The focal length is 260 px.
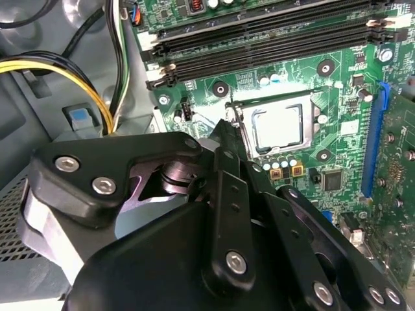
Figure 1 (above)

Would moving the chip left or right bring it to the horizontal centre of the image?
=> left
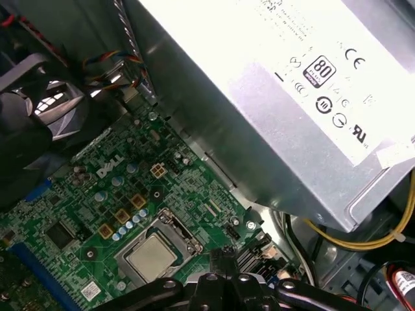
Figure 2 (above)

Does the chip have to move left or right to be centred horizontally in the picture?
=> right
